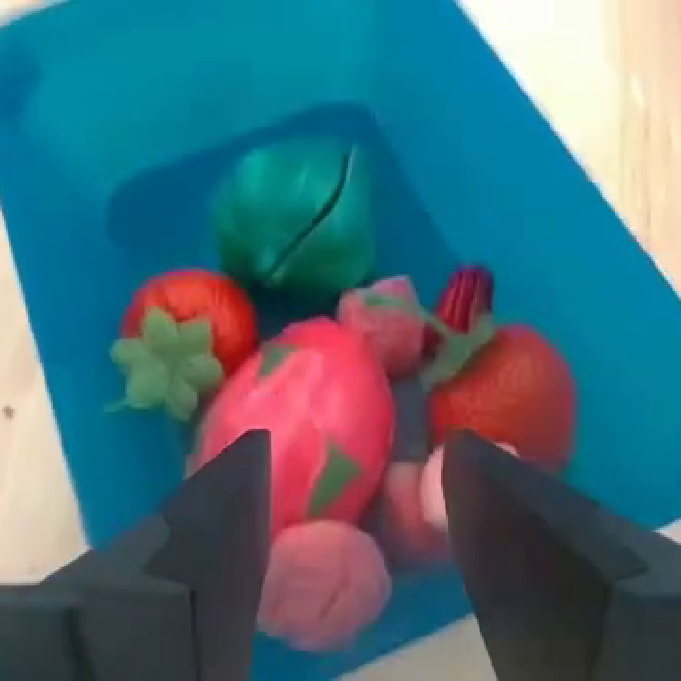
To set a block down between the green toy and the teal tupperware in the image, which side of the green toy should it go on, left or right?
left

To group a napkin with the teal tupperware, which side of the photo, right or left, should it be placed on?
left

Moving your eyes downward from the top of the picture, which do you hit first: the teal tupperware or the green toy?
the teal tupperware

